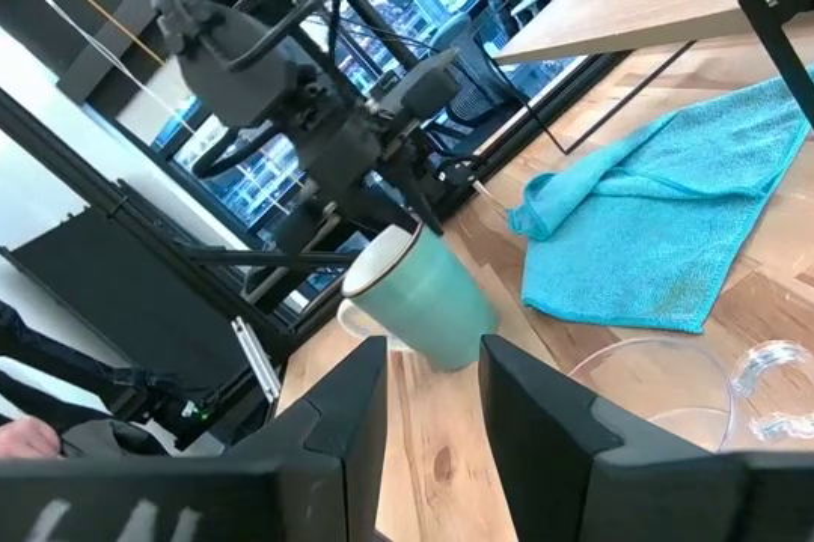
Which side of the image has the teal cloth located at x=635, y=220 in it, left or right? right
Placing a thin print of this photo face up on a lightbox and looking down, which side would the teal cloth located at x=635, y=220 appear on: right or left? right
